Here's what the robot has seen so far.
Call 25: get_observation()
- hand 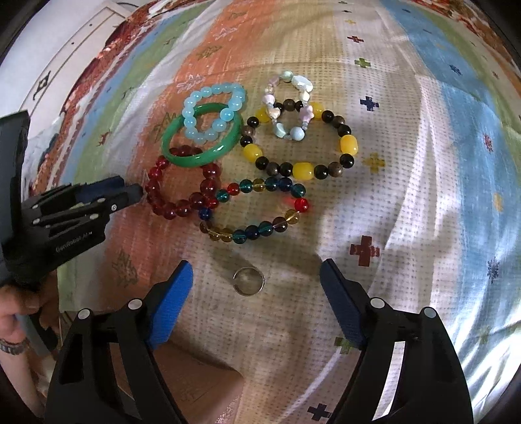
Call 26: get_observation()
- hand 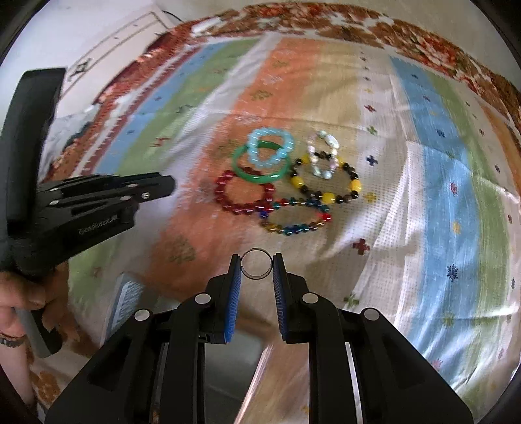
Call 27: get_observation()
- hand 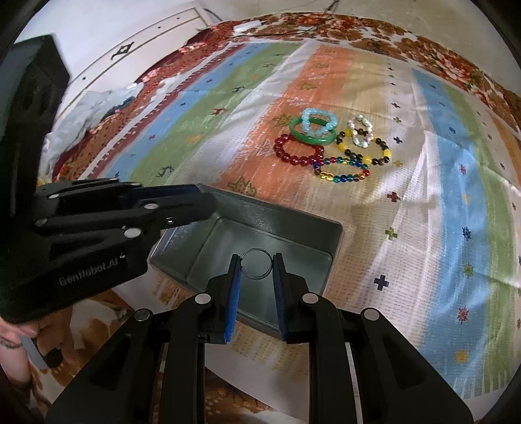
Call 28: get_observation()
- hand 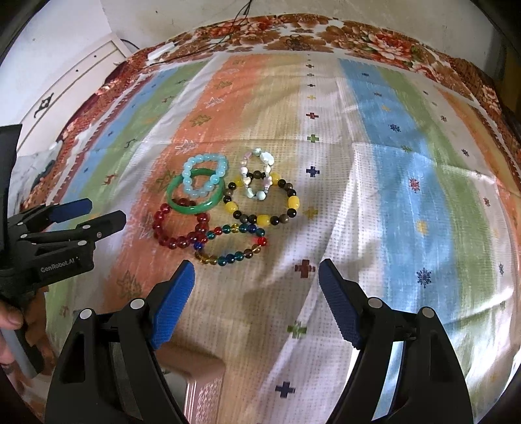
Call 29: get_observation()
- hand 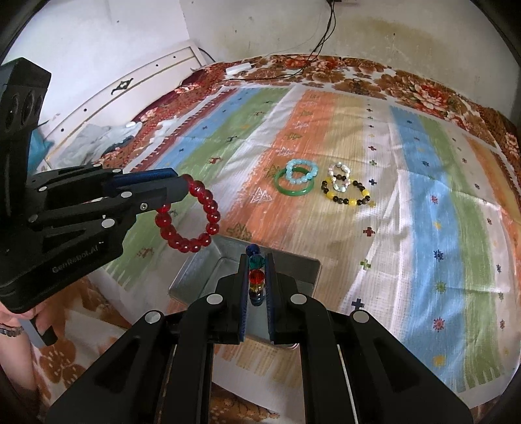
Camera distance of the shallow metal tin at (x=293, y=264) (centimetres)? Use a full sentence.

The shallow metal tin at (x=293, y=264) lies at roughly 20.6 cm from the camera.

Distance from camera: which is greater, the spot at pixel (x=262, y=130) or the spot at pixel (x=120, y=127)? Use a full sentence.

Comparing the spot at pixel (x=120, y=127) and the spot at pixel (x=262, y=130), the more distant object is the spot at pixel (x=120, y=127).

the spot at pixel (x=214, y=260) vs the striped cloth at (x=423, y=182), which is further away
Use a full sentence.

Looking at the spot at pixel (x=214, y=260) and the striped cloth at (x=423, y=182), the one further back is the striped cloth at (x=423, y=182).

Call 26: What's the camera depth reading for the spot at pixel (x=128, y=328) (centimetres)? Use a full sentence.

Seen from the camera, the spot at pixel (x=128, y=328) lies at a depth of 5.4 cm.

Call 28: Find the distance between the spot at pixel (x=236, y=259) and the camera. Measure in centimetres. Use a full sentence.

Looking through the camera, the spot at pixel (x=236, y=259) is about 19.3 cm away.

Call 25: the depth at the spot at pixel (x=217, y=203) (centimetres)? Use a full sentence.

The camera sees the spot at pixel (x=217, y=203) at a depth of 14.1 cm.

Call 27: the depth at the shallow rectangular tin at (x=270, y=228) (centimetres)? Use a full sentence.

The z-distance from the camera to the shallow rectangular tin at (x=270, y=228) is 20.2 cm.

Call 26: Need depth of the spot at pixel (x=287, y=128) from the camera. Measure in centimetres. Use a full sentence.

From where the picture was taken, the spot at pixel (x=287, y=128) is about 26.7 cm away.

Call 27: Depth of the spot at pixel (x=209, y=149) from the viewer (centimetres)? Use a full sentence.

The spot at pixel (x=209, y=149) has a depth from the camera of 30.2 cm.

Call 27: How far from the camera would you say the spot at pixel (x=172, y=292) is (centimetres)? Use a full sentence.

Relative to the camera, the spot at pixel (x=172, y=292) sits at a depth of 20.3 cm.

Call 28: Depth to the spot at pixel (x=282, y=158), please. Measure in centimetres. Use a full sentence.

The z-distance from the camera to the spot at pixel (x=282, y=158) is 24.4 cm.

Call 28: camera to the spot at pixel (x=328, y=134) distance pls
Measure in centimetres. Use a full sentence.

The spot at pixel (x=328, y=134) has a depth from the camera of 25.4 cm.

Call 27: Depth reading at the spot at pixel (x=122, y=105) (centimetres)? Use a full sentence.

The spot at pixel (x=122, y=105) lies at roughly 50.3 cm from the camera.

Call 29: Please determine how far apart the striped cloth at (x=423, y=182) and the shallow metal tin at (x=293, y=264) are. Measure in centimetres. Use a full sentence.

The distance separating the striped cloth at (x=423, y=182) and the shallow metal tin at (x=293, y=264) is roughly 33.3 cm.

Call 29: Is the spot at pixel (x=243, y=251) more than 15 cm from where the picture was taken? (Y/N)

Y.

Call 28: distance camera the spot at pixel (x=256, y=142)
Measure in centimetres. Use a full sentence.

The camera sees the spot at pixel (x=256, y=142) at a depth of 26.5 cm.

